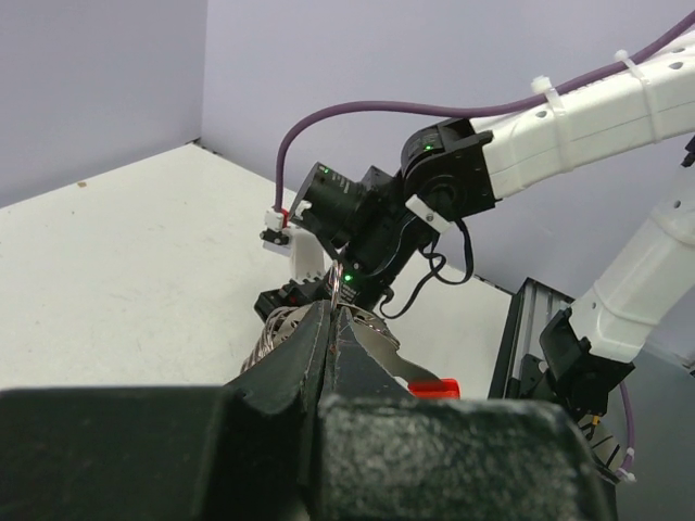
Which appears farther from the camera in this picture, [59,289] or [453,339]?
[453,339]

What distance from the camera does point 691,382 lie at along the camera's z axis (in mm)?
671

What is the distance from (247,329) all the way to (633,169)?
601mm

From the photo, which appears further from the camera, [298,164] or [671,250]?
[298,164]

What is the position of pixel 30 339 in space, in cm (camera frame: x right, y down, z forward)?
(-33.1, 7.8, 44.4)

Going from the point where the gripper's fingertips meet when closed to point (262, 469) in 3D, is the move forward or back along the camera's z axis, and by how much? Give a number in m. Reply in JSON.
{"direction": "back", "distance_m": 0.098}

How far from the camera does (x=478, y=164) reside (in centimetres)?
30.5

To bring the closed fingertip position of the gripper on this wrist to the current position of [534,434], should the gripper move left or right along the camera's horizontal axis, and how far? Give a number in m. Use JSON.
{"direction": "right", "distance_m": 0.019}

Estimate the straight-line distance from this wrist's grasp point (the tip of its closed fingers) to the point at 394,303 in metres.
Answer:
0.500

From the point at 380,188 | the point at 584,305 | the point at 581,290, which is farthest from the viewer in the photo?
the point at 581,290

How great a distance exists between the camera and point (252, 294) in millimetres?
579

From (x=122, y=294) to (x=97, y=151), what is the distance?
12.31 inches

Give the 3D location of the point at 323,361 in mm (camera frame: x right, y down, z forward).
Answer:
(-5, 21, 94)

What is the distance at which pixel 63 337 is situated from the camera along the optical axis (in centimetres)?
45.6

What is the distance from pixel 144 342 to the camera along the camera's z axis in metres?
0.477

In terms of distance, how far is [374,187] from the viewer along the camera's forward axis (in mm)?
347

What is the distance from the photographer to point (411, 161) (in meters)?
0.321

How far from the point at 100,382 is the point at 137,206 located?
327 mm

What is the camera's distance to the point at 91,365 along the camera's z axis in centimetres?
44.0

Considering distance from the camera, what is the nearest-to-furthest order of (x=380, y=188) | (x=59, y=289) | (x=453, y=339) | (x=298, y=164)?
(x=380, y=188) < (x=59, y=289) < (x=453, y=339) < (x=298, y=164)

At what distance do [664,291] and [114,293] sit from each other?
0.592 meters

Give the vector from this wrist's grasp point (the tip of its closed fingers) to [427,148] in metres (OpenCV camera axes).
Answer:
(0.065, -0.103, 0.165)

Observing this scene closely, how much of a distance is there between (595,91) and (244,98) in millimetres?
697

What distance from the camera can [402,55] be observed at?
0.684 m

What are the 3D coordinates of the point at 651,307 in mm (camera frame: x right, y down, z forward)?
(290, 40, 400)

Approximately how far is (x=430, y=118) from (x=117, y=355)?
22.61 inches
